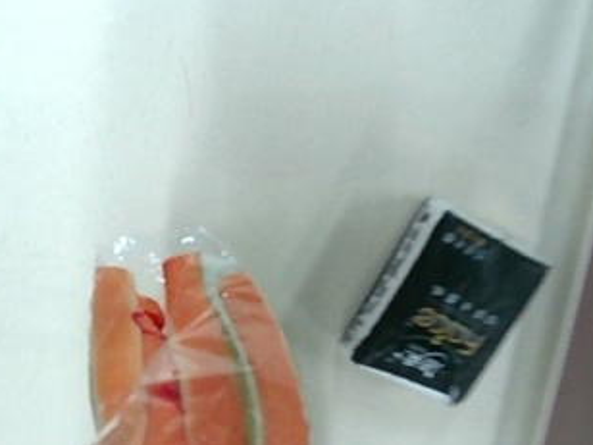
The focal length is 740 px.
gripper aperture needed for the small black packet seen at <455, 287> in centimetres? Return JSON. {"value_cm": 5.5}
